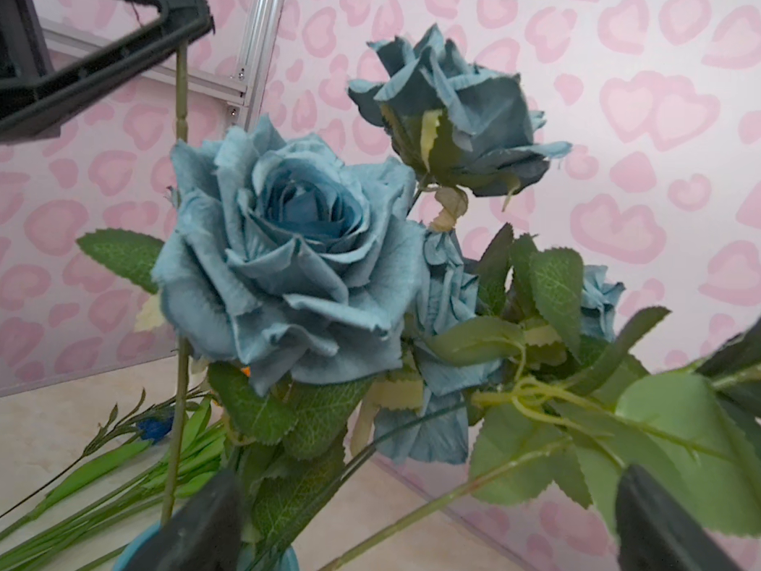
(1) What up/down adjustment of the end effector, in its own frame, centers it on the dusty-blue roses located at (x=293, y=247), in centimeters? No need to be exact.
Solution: That's 2 centimeters up, gripper frame.
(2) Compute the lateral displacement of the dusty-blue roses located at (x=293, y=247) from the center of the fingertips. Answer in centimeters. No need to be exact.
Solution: Around 4 centimeters to the left.
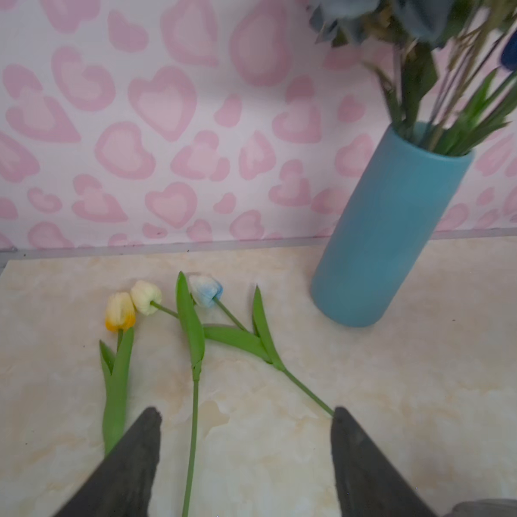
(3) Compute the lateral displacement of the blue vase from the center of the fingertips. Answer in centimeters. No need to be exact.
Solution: Around 14 centimeters to the right.
